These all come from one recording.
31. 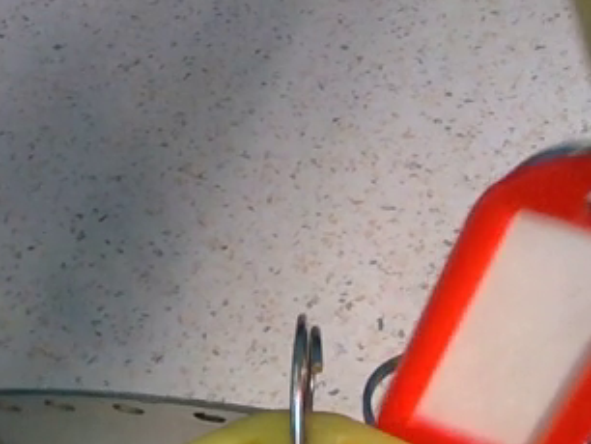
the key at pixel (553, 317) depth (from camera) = 7.1 centimetres.
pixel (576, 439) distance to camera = 7.9 centimetres.
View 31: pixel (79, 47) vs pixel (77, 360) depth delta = 7.8 centimetres.
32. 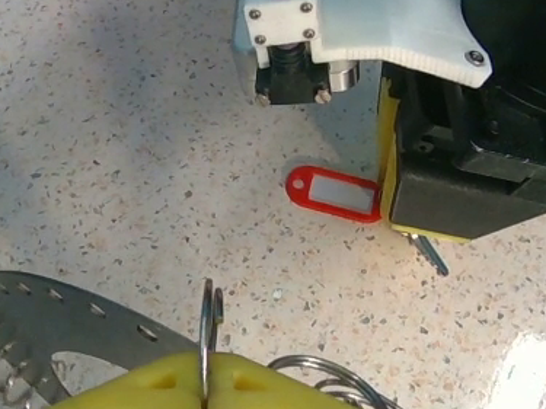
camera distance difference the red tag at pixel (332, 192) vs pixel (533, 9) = 11.4 centimetres.
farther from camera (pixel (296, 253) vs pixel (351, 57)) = Pixel (296, 253).
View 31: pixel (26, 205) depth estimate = 32.6 centimetres.
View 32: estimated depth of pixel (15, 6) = 30.5 centimetres.
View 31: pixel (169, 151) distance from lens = 34.2 centimetres.
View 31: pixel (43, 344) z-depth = 29.6 centimetres.
